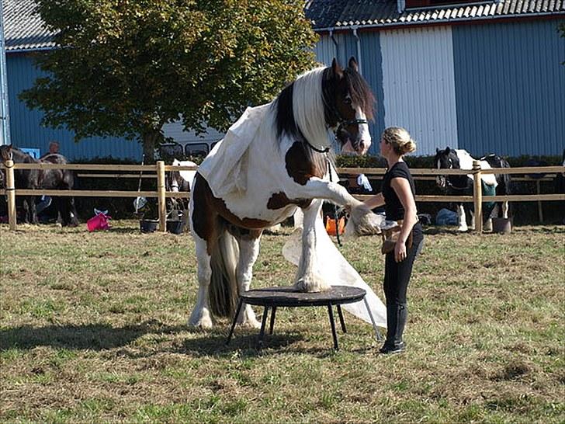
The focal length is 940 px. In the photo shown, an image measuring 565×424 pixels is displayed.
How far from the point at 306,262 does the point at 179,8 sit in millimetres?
13476

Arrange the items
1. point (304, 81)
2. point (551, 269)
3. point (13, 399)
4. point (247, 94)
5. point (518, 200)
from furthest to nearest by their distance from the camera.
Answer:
point (247, 94) > point (518, 200) > point (551, 269) > point (304, 81) > point (13, 399)

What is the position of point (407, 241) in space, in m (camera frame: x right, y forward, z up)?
(0.93, 7.02, -0.22)

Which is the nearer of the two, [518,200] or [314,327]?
[314,327]

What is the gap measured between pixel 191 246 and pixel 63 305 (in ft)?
17.2

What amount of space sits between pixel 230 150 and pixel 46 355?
2.28 m

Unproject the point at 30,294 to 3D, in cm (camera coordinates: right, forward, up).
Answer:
(-287, 1074, -94)

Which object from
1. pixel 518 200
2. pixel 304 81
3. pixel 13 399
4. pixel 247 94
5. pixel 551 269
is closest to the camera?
pixel 13 399

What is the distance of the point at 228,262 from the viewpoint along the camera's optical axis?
886 cm

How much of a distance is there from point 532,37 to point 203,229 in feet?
60.6

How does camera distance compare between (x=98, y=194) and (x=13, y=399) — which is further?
(x=98, y=194)

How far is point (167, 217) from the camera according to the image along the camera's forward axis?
18.5m

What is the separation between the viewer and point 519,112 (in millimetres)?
25328

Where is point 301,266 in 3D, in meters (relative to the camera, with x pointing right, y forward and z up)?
(0.16, 7.76, -0.45)

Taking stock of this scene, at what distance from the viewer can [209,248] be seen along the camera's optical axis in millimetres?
8844

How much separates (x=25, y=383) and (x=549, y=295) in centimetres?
563

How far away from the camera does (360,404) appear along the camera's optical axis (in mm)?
5930

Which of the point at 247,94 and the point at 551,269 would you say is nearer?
the point at 551,269

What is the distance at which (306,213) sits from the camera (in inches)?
310

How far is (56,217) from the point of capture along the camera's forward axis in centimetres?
2089

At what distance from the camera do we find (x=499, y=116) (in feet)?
83.6

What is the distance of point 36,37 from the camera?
1179 inches

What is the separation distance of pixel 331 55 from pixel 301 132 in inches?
771
